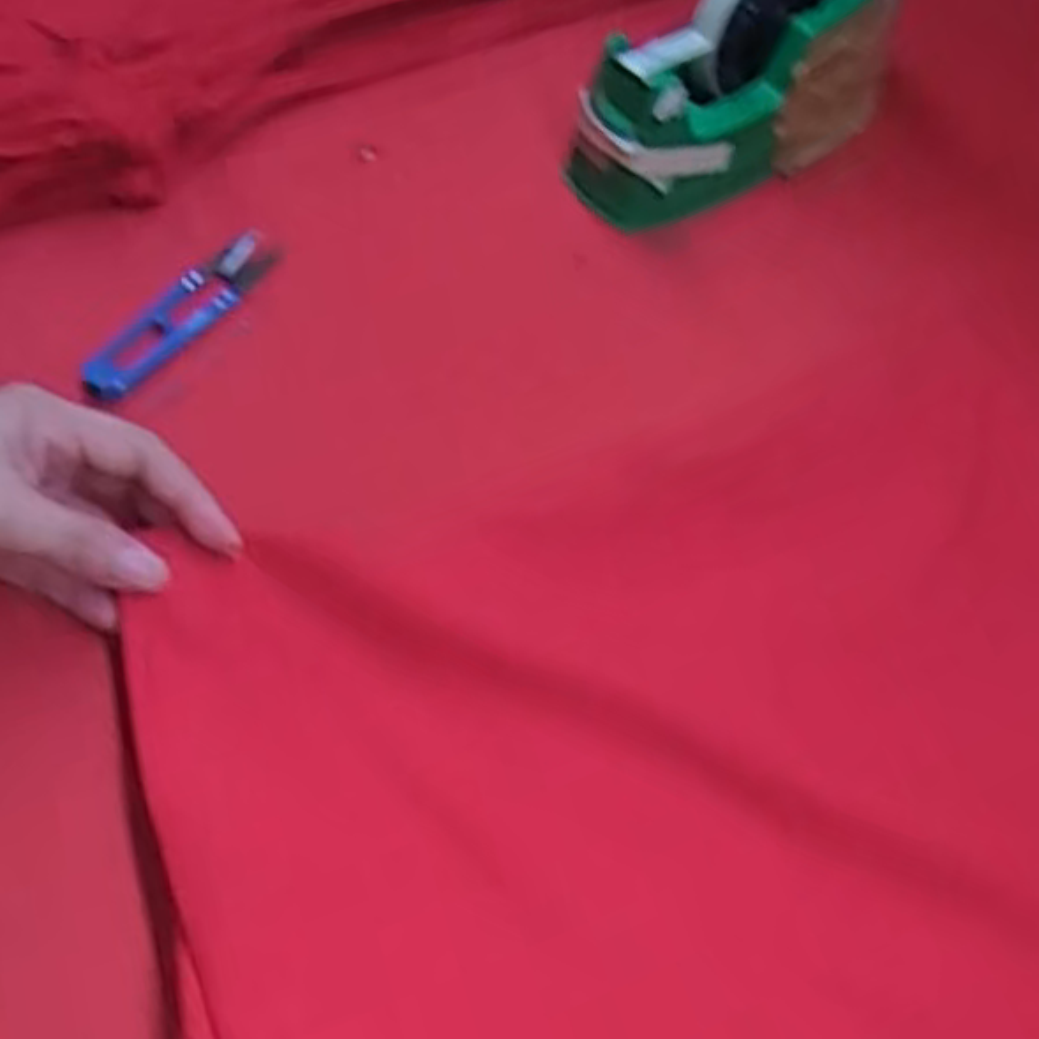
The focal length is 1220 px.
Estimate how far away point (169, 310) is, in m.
0.477
